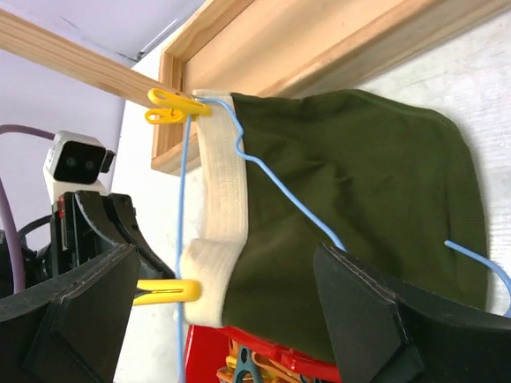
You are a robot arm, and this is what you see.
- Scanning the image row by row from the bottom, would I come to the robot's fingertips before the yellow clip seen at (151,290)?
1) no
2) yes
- 1) no
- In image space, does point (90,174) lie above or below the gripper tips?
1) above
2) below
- 1) above
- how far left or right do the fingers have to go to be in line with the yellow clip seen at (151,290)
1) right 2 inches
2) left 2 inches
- 2) left 2 inches
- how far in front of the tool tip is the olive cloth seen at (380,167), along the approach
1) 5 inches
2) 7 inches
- 1) 5 inches
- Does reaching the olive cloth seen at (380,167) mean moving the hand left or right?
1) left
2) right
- 2) right
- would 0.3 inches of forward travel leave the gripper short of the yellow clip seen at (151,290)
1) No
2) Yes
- 2) Yes
